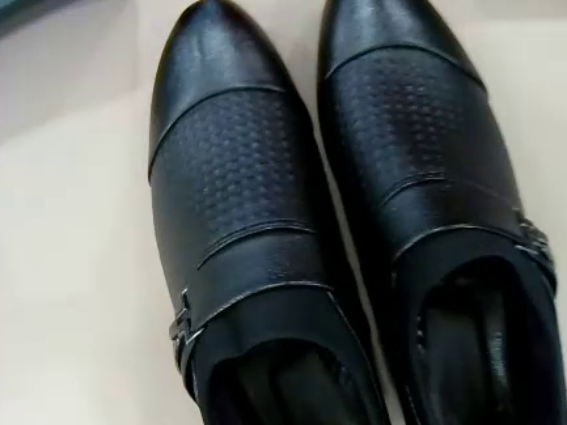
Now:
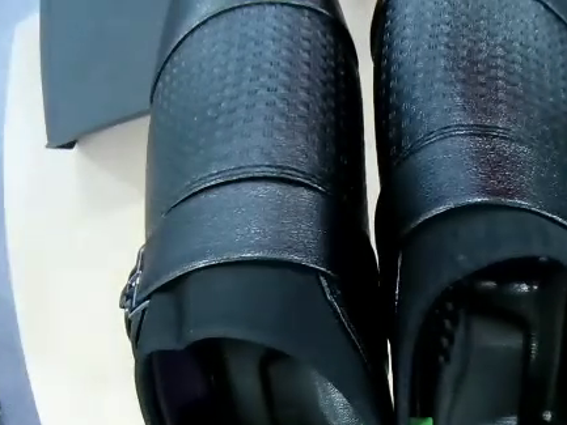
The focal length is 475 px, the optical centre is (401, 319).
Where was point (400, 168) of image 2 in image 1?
moved
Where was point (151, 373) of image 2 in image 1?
on the gripper
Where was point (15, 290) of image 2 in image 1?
out of view
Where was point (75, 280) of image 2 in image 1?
out of view
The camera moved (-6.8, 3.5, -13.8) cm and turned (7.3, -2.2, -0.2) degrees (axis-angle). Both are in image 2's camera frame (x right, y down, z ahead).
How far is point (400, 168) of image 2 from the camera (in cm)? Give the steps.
In image 1: it moved, so can't triangulate
Estimated depth ≈ 12.9 cm
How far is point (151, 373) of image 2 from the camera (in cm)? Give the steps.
In image 1: it moves with the camera, so can't triangulate
Estimated depth ≈ 11.1 cm
